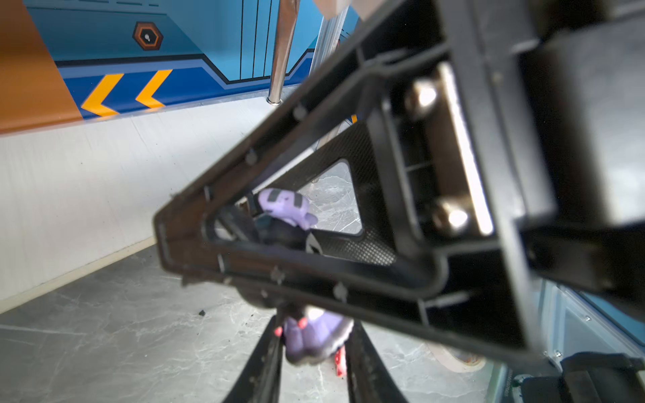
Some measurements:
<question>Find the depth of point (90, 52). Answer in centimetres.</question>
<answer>About 36.5 centimetres from the camera.</answer>
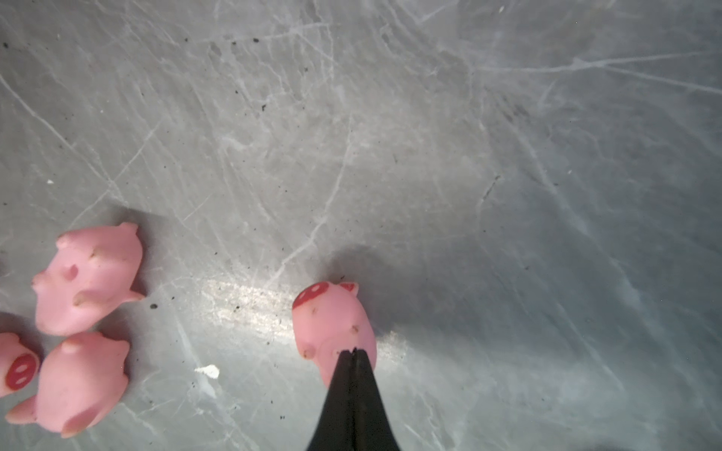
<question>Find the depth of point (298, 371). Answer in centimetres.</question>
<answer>About 13.4 centimetres from the camera.</answer>
